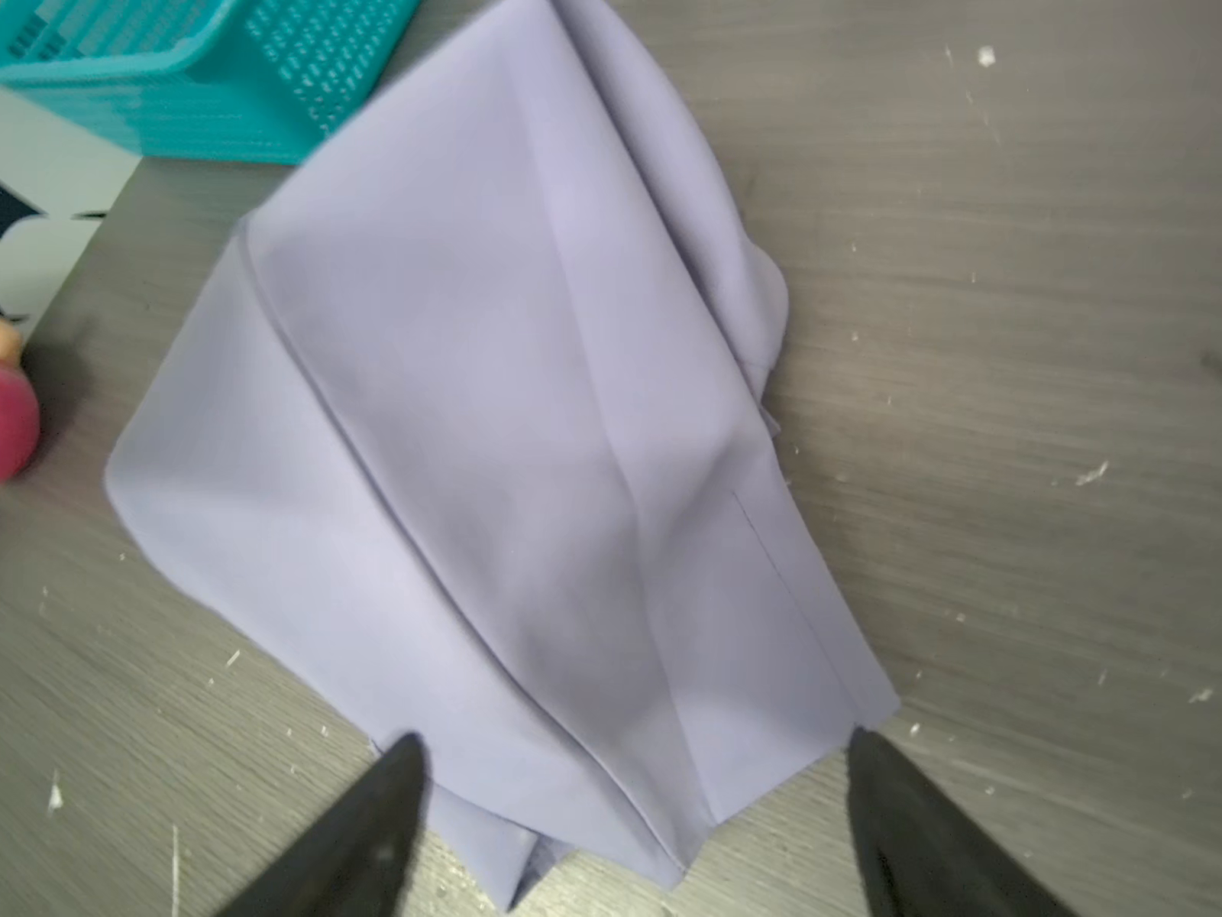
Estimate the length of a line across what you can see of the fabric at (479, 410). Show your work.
True span ≈ 23.4 cm
Edges: (294, 173), (774, 785)
Span in the image = √((774 − 294)² + (785 − 173)²) = 778 px
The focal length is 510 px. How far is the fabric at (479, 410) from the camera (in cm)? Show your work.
Depth = focal length × true span ÷ span in the image = 510 × 23.4 ÷ 778 = 15.3 cm
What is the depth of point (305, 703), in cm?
26.0
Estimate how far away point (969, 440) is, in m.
0.209
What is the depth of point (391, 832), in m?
0.079
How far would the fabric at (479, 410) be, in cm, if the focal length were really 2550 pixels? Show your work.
Depth = focal length × true span ÷ span in the image = 2550 × 23.4 ÷ 778 = 76.7 cm
